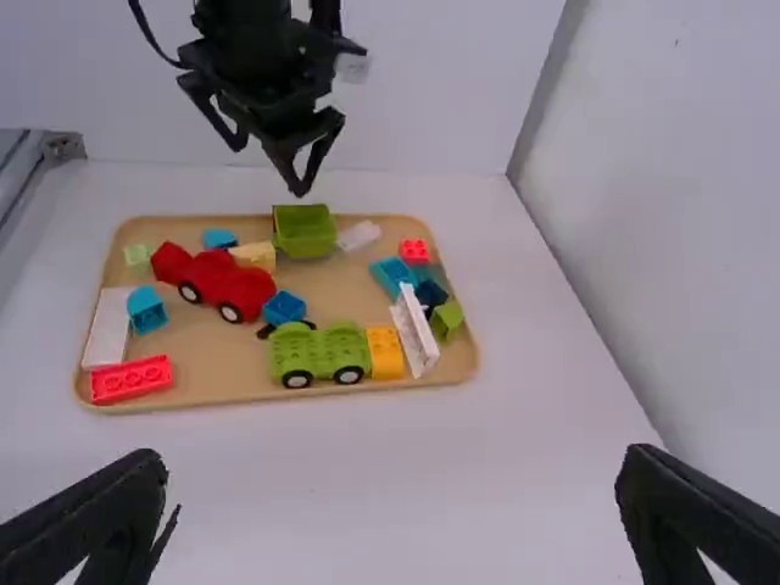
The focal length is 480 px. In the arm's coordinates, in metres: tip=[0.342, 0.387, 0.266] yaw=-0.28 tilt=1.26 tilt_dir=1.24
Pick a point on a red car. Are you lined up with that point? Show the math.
Red car: at (226, 285)
Where the gripper would land if it went straight down: below the image
Gap right in the image: about -0.130 m
Gap up in the image: about 0.313 m
Image right, in the arm's axes = (cos(yaw), sin(yaw)) = (cos(-0.28), sin(-0.28)) = (0.961, -0.276)
Image up, in the arm's axes = (-sin(yaw), cos(yaw)) = (0.276, 0.961)
Move = gap right * image right + gap up * image up = -0.130 * (0.961, -0.276) + 0.313 * (0.276, 0.961) = (-0.039, 0.337) m
Target = tip + move = (0.342, 0.387) + (-0.039, 0.337) = (0.303, 0.724) m
Length of the move = sqrt((-0.039)^2 + 0.337^2) = 0.339 m
Lined up (within 0.02 m)? 0.339 >= 0.02, so no
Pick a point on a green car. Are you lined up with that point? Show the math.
Green car: at (319, 356)
Where the gripper would land if it went straight down: below the image
Gap right in the image: about -0.027 m
Gap up in the image: about 0.245 m
Image right, in the arm's axes = (cos(yaw), sin(yaw)) = (cos(-0.28), sin(-0.28)) = (0.961, -0.276)
Image up, in the arm's axes = (-sin(yaw), cos(yaw)) = (0.276, 0.961)
Move = gap right * image right + gap up * image up = -0.027 * (0.961, -0.276) + 0.245 * (0.276, 0.961) = (0.042, 0.243) m
Target = tip + move = (0.342, 0.387) + (0.042, 0.243) = (0.384, 0.630) m
Length of the move = sqrt(0.042^2 + 0.243^2) = 0.247 m
Lined up (within 0.02 m)? 0.247 >= 0.02, so no
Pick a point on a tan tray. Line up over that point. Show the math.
Tan tray: at (244, 395)
Where the gripper would land if it went straight down: below the image
Gap right in the image: about -0.090 m
Gap up in the image: about 0.207 m
Image right, in the arm's axes = (cos(yaw), sin(yaw)) = (cos(-0.28), sin(-0.28)) = (0.961, -0.276)
Image up, in the arm's axes = (-sin(yaw), cos(yaw)) = (0.276, 0.961)
Move = gap right * image right + gap up * image up = -0.090 * (0.961, -0.276) + 0.207 * (0.276, 0.961) = (-0.029, 0.224) m
Target = tip + move = (0.342, 0.387) + (-0.029, 0.224) = (0.313, 0.611) m
Length of the move = sqrt((-0.029)^2 + 0.224^2) = 0.226 m
Lined up before moving (within 0.02 m)? 0.226 >= 0.02, so no
